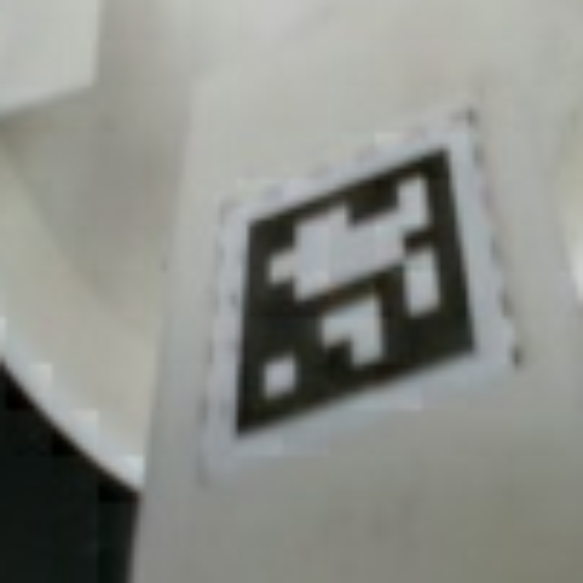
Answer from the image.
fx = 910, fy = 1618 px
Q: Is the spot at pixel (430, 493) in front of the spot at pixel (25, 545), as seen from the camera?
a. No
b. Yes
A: b
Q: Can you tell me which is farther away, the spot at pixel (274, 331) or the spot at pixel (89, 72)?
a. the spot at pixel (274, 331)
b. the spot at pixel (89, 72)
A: b
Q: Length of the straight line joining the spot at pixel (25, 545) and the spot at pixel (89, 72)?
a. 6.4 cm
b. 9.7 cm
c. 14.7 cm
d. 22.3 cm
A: a
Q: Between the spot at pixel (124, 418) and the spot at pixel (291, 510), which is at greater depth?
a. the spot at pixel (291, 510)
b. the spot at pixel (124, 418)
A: b
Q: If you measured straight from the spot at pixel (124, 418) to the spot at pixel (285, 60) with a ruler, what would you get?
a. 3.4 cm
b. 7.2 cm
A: a
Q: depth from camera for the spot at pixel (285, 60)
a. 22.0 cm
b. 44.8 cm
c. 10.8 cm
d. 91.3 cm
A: c
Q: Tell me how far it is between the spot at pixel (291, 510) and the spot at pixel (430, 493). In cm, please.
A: 1.0 cm
